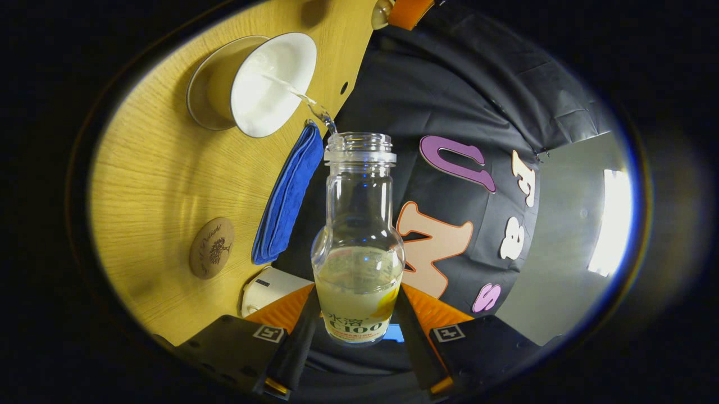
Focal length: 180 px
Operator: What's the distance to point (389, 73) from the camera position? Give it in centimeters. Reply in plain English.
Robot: About 58.0 centimeters.
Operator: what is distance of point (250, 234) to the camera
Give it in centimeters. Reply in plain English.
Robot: Maybe 28.9 centimeters.
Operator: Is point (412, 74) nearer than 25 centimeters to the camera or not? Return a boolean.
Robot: false
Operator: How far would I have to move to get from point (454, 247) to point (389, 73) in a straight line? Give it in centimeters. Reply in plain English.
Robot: roughly 86.6 centimeters
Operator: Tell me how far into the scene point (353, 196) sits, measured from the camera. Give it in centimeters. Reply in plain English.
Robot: Close to 9.6 centimeters.
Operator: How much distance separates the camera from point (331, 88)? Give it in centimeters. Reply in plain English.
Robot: Roughly 38.8 centimeters.
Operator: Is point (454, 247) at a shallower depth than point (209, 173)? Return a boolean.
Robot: false
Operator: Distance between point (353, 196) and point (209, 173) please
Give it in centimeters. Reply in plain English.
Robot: It's about 16.6 centimeters.
